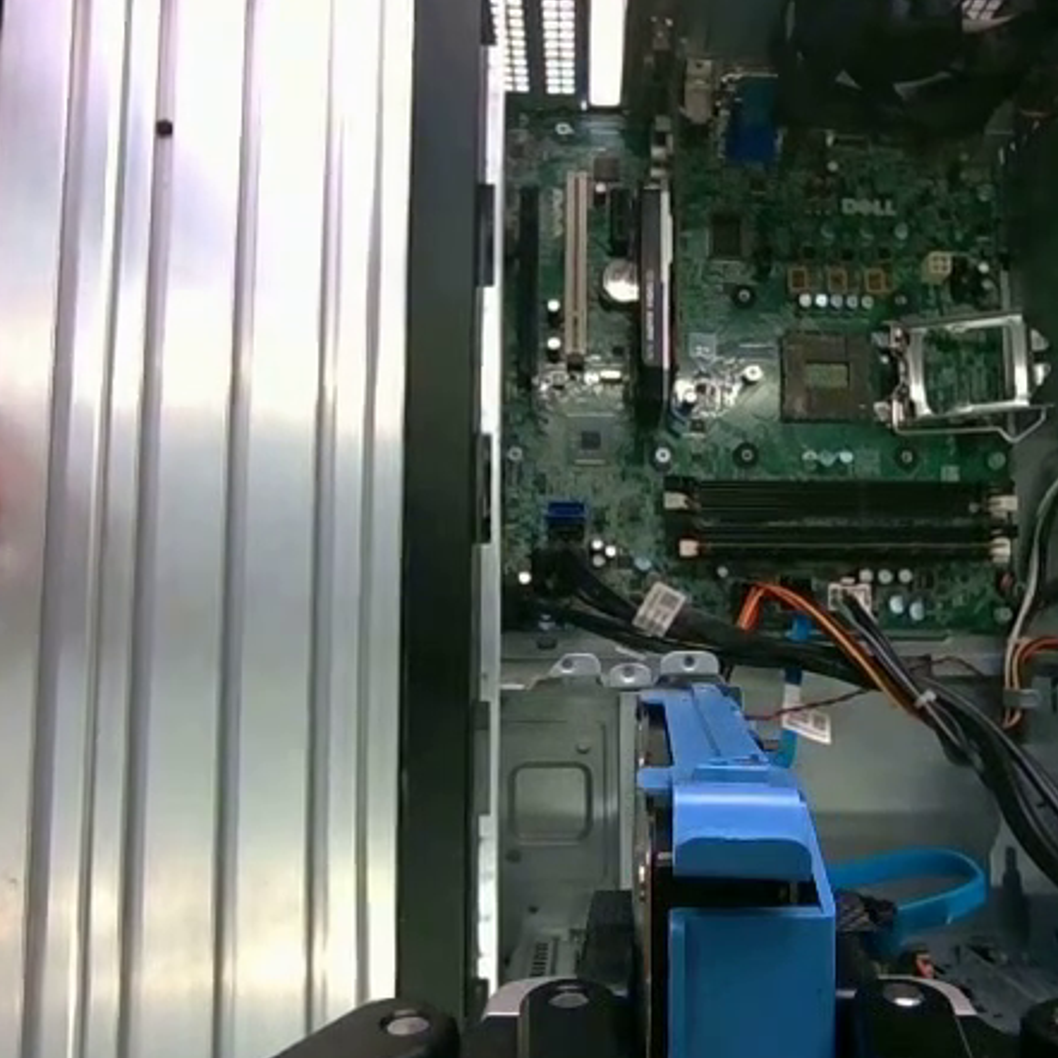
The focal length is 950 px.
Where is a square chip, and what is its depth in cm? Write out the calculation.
Position in the image: (824, 367)
Opposite edges: (783, 377), (872, 377)
Apparent size = 872 − 783 = 89 px
Actual size ≈ 4.2 cm
Distance from the camera = focal length × actual size ÷ apparent size = 950 × 4.2 ÷ 89 = 44.8 cm
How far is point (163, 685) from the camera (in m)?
0.422
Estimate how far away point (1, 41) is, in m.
0.449
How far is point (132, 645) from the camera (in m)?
0.423
